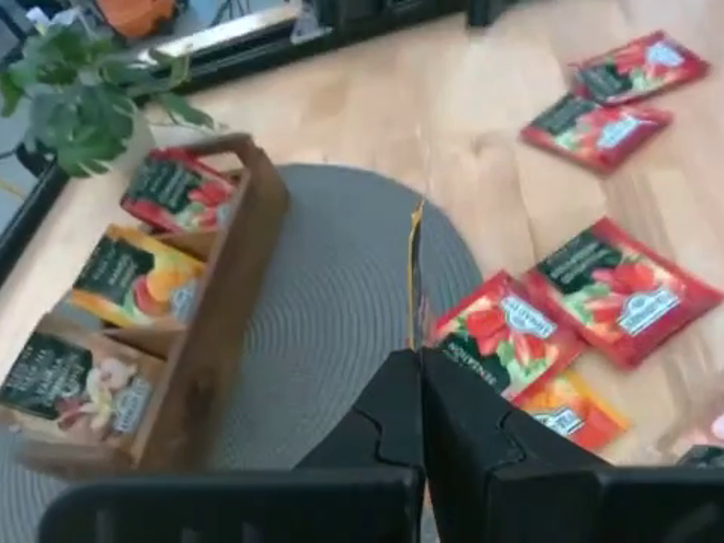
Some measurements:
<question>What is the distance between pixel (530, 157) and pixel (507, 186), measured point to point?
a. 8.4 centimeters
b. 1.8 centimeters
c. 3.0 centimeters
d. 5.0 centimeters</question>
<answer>c.</answer>
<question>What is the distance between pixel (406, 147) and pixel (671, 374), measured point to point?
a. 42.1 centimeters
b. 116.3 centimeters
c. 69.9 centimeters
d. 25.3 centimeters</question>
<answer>d.</answer>
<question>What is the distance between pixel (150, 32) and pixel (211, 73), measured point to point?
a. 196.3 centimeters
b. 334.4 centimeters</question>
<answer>b.</answer>
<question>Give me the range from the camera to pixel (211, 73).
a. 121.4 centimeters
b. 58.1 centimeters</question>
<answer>b.</answer>
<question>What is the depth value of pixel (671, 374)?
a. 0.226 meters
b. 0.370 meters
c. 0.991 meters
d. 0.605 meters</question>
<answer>a.</answer>
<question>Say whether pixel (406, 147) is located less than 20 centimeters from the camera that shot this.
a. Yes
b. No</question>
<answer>b.</answer>
